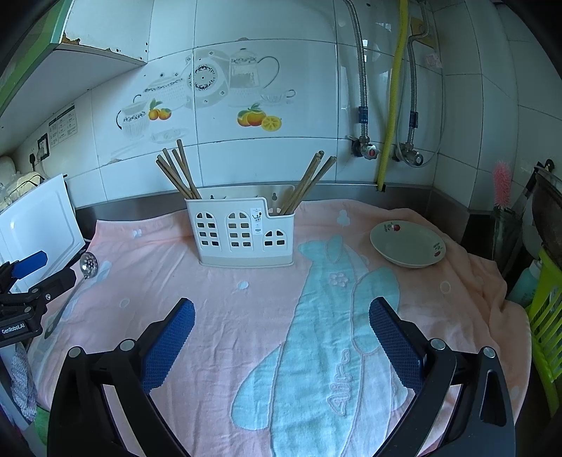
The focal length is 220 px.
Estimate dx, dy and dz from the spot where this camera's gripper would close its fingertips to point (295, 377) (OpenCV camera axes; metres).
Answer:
(0.018, 0.135, 0.099)

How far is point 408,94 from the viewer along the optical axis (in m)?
0.37

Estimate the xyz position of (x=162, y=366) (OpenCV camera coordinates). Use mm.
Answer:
(-48, 52, 67)

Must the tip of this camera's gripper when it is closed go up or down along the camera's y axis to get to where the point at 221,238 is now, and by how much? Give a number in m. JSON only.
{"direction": "up", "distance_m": 0.038}

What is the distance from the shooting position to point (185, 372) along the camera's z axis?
22.6cm

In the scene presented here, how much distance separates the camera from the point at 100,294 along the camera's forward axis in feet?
1.06

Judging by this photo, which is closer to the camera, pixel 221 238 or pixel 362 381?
pixel 362 381

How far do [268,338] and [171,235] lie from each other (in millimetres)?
364

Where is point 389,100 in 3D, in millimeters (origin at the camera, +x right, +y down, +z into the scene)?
(272, -347, 406)

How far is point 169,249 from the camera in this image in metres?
0.47

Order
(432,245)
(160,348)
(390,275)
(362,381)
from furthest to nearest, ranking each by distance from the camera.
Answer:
(432,245), (390,275), (362,381), (160,348)

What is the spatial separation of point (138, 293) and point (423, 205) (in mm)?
750

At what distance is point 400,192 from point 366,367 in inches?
18.10

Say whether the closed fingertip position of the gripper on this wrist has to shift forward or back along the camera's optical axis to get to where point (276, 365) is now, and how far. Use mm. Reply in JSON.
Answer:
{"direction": "forward", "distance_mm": 116}

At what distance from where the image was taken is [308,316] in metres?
0.32

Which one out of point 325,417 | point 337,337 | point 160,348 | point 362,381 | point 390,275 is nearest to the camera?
point 160,348

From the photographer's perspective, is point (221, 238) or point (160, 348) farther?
point (221, 238)

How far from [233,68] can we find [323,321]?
0.53 meters

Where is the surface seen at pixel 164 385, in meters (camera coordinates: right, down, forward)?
(-0.149, 0.190, 0.203)

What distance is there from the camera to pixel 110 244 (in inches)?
18.88

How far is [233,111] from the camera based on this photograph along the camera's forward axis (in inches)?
16.49

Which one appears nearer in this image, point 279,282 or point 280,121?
point 279,282

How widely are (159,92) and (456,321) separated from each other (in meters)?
0.77

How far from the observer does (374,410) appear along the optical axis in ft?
0.58

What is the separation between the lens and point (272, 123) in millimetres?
439

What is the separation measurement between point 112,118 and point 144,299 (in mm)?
473

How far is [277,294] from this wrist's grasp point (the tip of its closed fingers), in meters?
0.23
